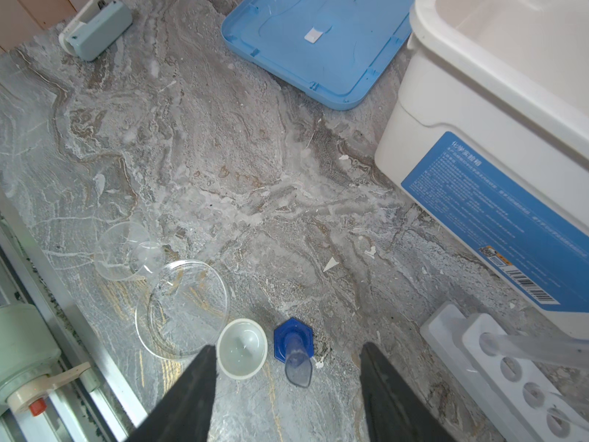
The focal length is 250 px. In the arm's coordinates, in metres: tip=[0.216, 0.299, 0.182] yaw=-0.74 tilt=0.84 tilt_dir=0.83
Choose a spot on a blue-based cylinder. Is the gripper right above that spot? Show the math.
Blue-based cylinder: pixel (294, 344)
Spot straight below the gripper: (287, 334)
Error right in the picture: about 0.007 m
Error up in the picture: about -0.007 m
Picture right, in the arm's axes = (cos(yaw), sin(yaw)) = (cos(-0.74), sin(-0.74)) = (0.738, -0.674)
Picture up, in the arm's axes = (-sin(yaw), cos(yaw)) = (0.674, 0.738)
Move = error right * picture right + error up * picture up = 0.007 * (0.738, -0.674) + (-0.007) * (0.674, 0.738) = (0.000, -0.010) m
New position = tip + move = (0.216, 0.299) + (0.000, -0.010) = (0.216, 0.289) m
Distance to move = sqrt(0.000^2 + (-0.010)^2) = 0.010 m
Lined up (within 0.02 m)? 0.010 < 0.02, so yes
